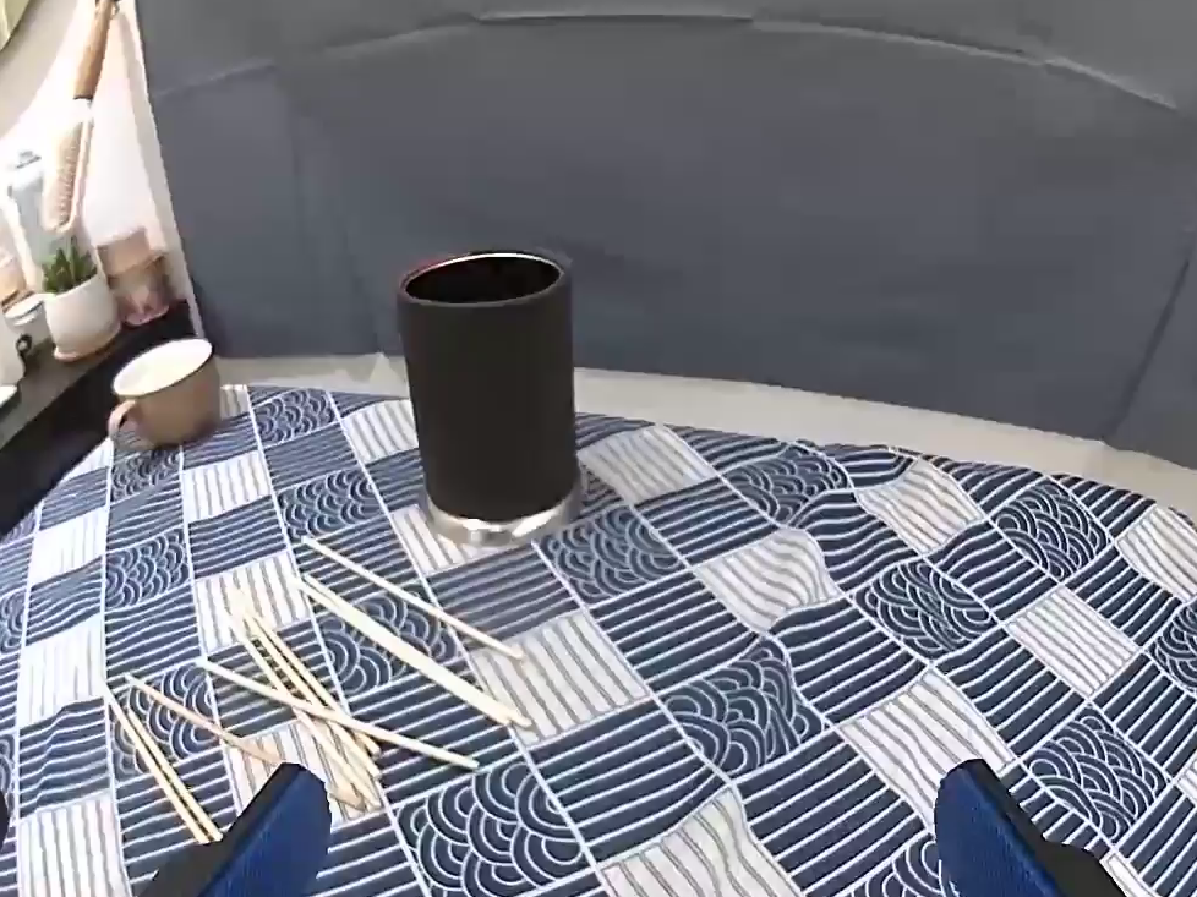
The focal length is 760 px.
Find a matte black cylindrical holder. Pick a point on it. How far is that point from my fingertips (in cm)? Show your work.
Where the fingertips would meet: at (628, 768), depth ≈ 12.9 cm
Matte black cylindrical holder: at (485, 322), depth ≈ 40.3 cm
Forward = object depth - fingertip depth = 40.3 - 12.9 = 27.4 cm
Right of the fingertips ≈ -7.7 cm
Down from the fingertips ≈ -16.9 cm
Straight-line distance = √(forward² + right² + down²) = √(27.4² + (-7.7)² + (-16.9)²) = 33.1 cm
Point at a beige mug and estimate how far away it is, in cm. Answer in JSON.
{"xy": [171, 394], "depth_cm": 55.3}
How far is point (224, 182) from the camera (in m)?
0.597
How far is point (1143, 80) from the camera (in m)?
0.364
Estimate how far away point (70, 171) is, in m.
0.497
